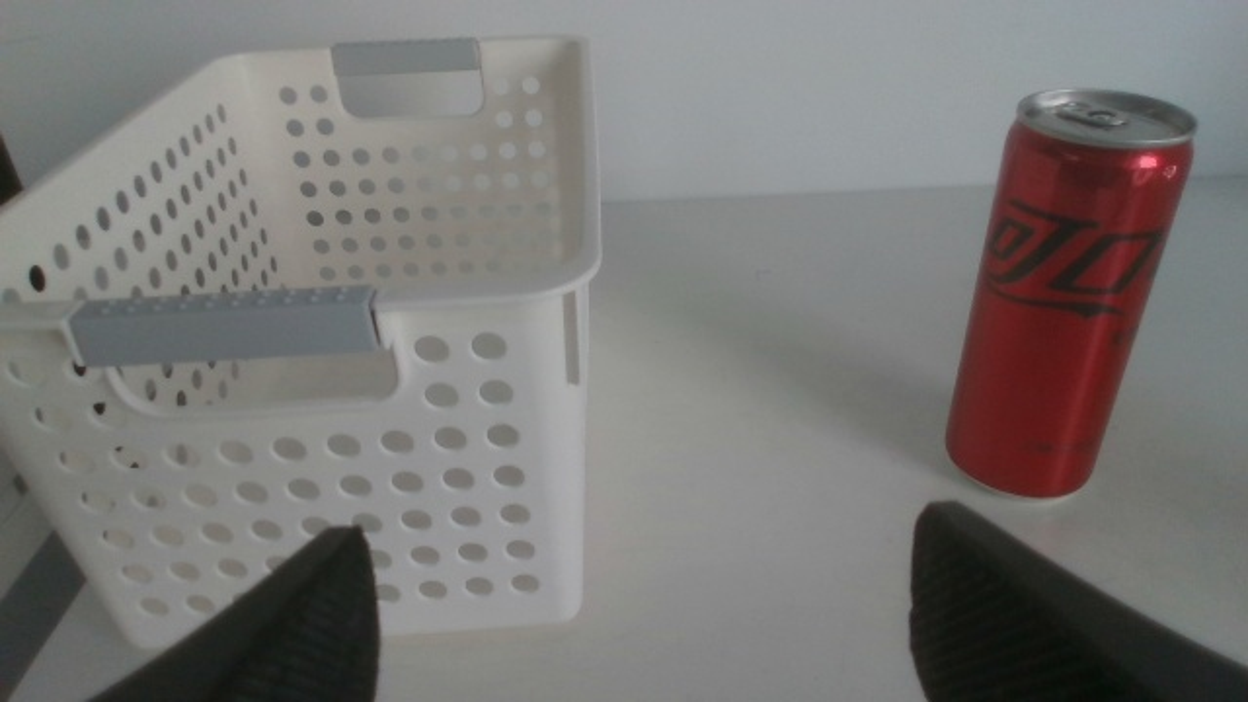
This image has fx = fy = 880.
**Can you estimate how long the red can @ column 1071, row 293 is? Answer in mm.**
It measures roughly 149 millimeters.

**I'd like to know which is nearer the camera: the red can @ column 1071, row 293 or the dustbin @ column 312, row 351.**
It's the dustbin.

